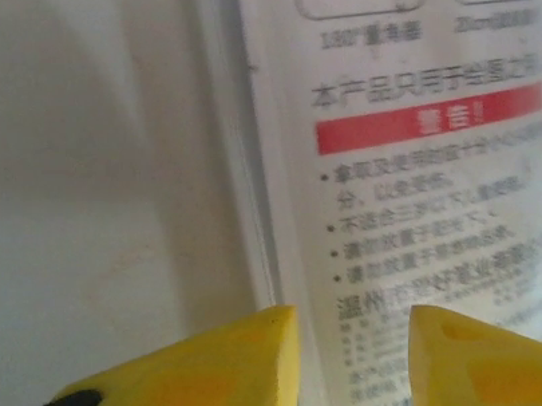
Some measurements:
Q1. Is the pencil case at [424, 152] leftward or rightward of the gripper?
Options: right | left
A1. right

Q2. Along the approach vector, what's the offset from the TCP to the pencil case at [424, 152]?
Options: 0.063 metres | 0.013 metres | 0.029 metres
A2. 0.029 metres

